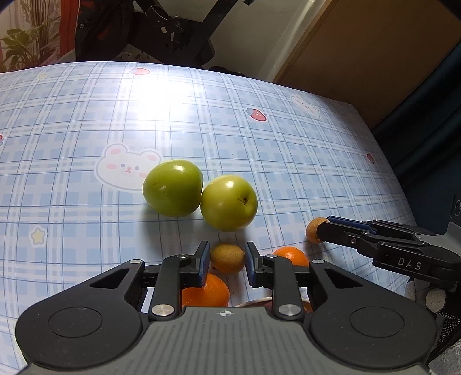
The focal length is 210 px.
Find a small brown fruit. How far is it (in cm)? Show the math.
Position in the image: (228, 258)
Edge pixels: (227, 243), (227, 275)
Apparent size = 275 - 243 = 32 px
Real size ~ 2.3 cm
Distance = focal length * real size / apparent size = 210 * 2.3 / 32 = 15.1 cm
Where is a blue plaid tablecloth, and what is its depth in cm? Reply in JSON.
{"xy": [259, 150], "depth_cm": 25.2}
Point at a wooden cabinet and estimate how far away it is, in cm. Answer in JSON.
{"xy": [374, 58], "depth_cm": 33.8}
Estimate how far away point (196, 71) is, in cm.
29.4
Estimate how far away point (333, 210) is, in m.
0.252
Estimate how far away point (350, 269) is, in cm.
22.1
